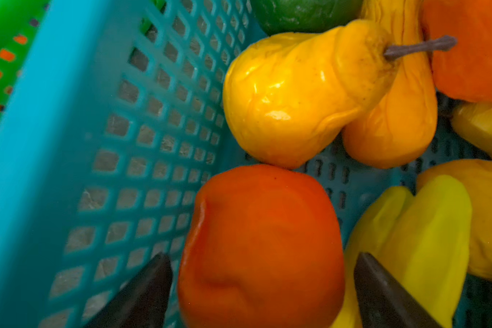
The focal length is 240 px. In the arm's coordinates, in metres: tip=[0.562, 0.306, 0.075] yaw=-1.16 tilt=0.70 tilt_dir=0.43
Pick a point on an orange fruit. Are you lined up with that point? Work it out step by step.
Orange fruit: at (261, 258)
Going straight down, the gripper lands at: (259, 267)
Gap right in the picture ≈ 0.001 m
Gap up in the picture ≈ 0.006 m
Picture right, in the arm's axes = (cos(yaw), sin(yaw)) = (cos(-1.16), sin(-1.16)) = (0.399, -0.917)
Picture up, in the arm's axes = (-sin(yaw), cos(yaw)) = (0.917, 0.399)
Move = gap right * picture right + gap up * picture up = 0.001 * (0.399, -0.917) + 0.006 * (0.917, 0.399) = (0.006, 0.001) m
Goal = tip + move = (0.562, 0.306) + (0.006, 0.001) = (0.568, 0.307) m
Length of the move = sqrt(0.006^2 + 0.001^2) = 0.006 m
Lined up (within 0.02 m)? 0.006 < 0.02, so yes
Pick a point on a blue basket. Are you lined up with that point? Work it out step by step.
Blue basket: at (24, 181)
Going straight down, the gripper lands at: (259, 267)
Gap right in the picture ≈ -0.053 m
Gap up in the picture ≈ 0.029 m
Picture right, in the arm's axes = (cos(yaw), sin(yaw)) = (cos(-1.16), sin(-1.16)) = (0.399, -0.917)
Picture up, in the arm's axes = (-sin(yaw), cos(yaw)) = (0.917, 0.399)
Move = gap right * picture right + gap up * picture up = -0.053 * (0.399, -0.917) + 0.029 * (0.917, 0.399) = (0.005, 0.060) m
Goal = tip + move = (0.562, 0.306) + (0.005, 0.060) = (0.567, 0.366) m
Length of the move = sqrt(0.005^2 + 0.060^2) = 0.060 m
Lined up (within 0.02 m)? 0.060 >= 0.02, so no
